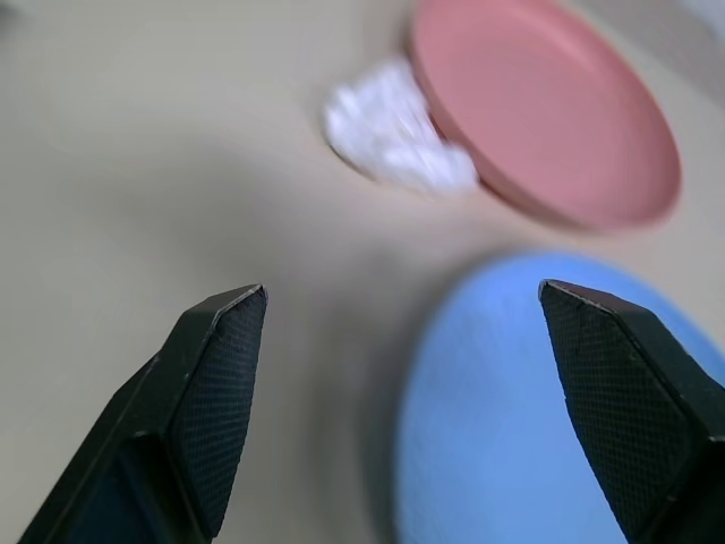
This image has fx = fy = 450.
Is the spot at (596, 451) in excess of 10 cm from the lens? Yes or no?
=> No.
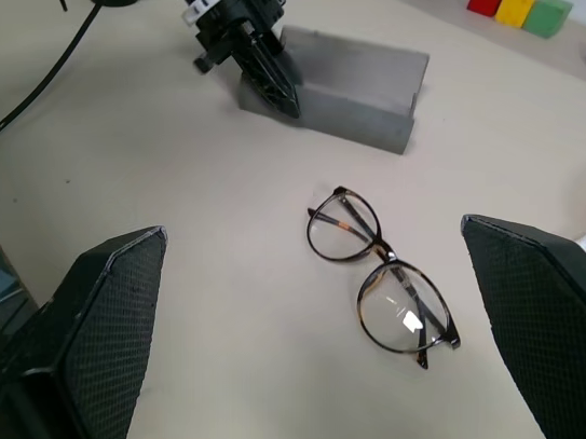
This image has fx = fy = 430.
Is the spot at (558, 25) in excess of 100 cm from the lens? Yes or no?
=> No.
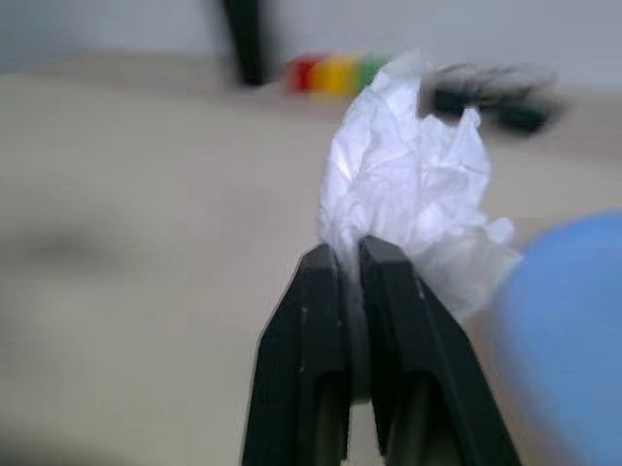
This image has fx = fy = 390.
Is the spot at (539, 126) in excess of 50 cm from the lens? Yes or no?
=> No.
